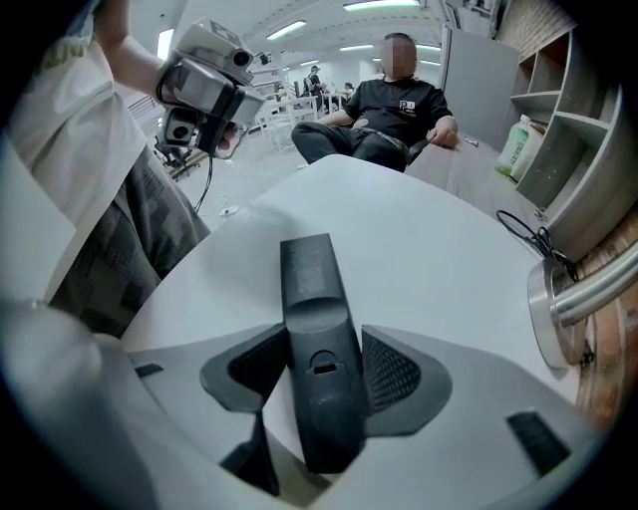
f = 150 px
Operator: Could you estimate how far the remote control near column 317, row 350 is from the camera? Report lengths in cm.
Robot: About 9.9 cm
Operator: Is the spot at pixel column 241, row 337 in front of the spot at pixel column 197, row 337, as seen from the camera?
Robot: Yes
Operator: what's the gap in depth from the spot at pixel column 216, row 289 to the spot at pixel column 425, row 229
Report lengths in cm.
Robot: About 2.0 cm
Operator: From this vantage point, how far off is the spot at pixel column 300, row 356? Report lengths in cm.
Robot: About 9.7 cm
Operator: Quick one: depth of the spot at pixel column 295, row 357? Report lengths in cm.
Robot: About 9.8 cm
